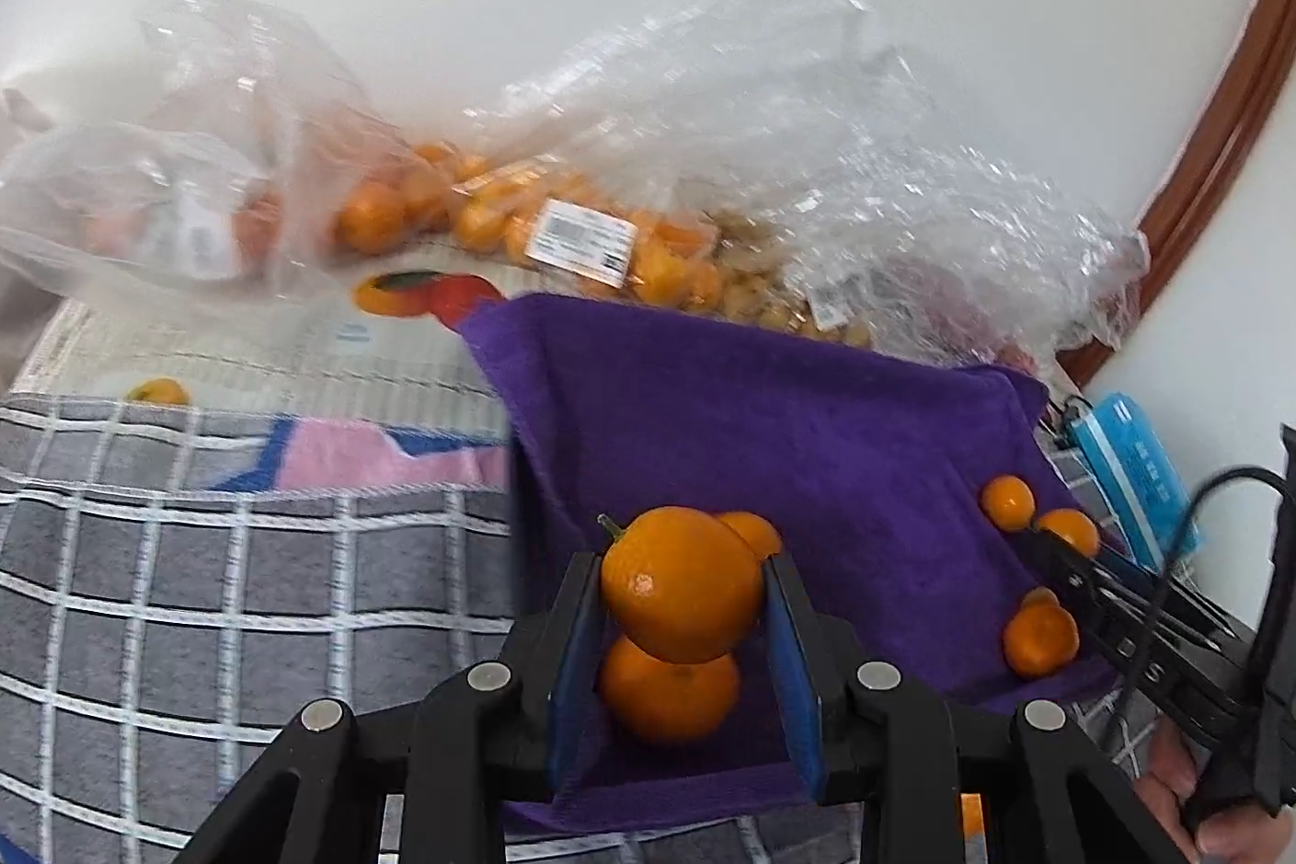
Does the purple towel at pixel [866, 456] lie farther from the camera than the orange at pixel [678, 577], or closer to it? farther
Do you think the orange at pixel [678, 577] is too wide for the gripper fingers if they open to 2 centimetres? Yes.
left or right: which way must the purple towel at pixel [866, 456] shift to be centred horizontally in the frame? left
